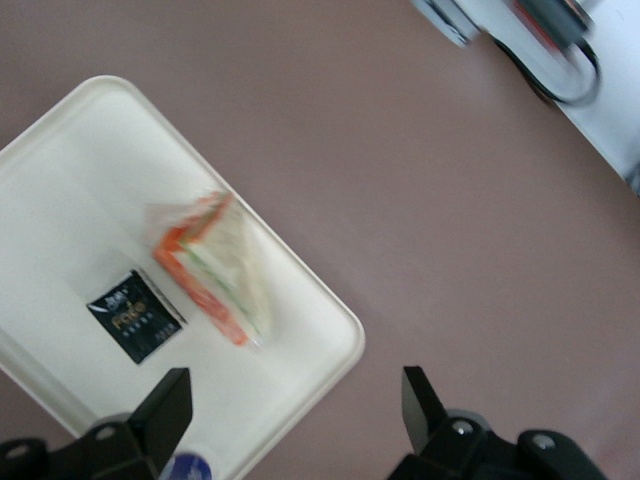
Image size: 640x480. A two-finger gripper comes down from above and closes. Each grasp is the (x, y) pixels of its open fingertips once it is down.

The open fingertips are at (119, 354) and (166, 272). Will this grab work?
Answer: No

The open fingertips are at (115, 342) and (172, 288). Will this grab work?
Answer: Yes

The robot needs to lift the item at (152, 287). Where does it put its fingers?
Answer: [[109, 339], [174, 288]]

